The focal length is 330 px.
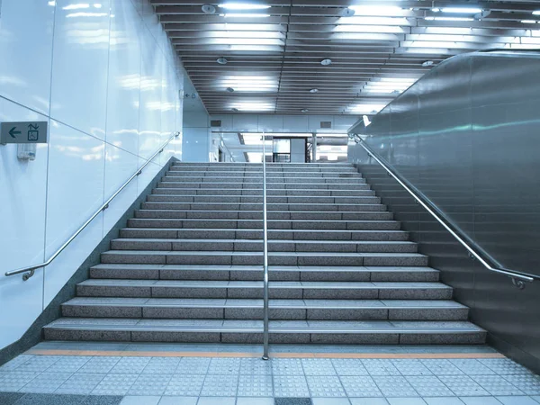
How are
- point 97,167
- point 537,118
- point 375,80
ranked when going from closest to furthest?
point 537,118
point 97,167
point 375,80

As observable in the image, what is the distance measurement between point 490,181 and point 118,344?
3.77 m

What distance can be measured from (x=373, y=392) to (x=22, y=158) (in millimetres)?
3362

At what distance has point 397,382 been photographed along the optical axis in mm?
2504

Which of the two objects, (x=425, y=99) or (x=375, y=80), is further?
(x=375, y=80)

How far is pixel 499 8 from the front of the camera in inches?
231

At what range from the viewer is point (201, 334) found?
121 inches

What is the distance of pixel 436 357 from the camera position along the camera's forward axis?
2.88 metres

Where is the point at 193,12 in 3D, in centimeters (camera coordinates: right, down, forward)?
(-142, -356, 620)

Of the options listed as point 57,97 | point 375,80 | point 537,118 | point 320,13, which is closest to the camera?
point 537,118

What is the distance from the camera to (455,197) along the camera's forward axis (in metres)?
3.66

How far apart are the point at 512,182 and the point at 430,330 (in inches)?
59.8

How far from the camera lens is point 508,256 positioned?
2.88 meters

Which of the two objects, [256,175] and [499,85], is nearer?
[499,85]

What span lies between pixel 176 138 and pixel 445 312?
7.00 meters

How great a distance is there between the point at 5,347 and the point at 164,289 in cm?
137

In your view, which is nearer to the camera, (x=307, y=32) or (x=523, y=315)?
(x=523, y=315)

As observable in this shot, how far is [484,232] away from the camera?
3.19m

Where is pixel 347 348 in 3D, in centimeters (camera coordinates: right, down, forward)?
(71, 133, 302)

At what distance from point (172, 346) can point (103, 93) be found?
10.5ft

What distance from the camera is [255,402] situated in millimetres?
2256

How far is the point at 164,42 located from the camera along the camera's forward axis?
687 centimetres

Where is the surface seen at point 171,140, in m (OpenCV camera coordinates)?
(-2.30, -1.44, 7.74)
